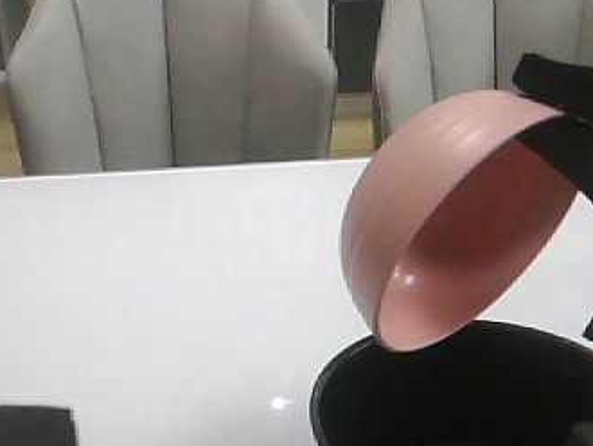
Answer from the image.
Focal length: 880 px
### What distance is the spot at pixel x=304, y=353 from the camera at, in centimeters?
62.2

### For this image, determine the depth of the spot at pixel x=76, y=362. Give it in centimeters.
61.3

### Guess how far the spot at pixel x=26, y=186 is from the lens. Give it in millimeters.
901

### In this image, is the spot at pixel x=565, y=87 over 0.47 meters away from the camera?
no

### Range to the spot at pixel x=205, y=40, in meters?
1.388

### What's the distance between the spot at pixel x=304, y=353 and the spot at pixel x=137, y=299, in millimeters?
153

